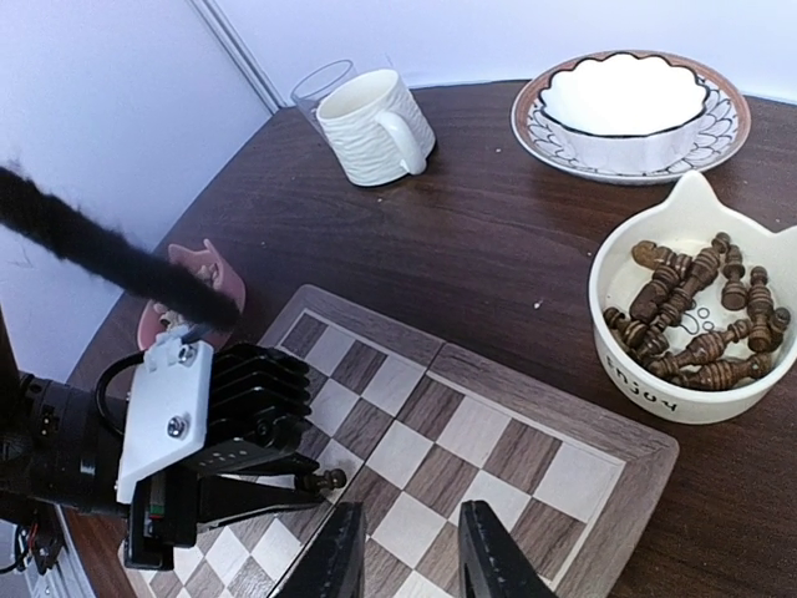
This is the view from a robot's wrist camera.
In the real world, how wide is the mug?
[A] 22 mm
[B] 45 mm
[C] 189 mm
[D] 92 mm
D
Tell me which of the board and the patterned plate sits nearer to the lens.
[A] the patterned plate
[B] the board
B
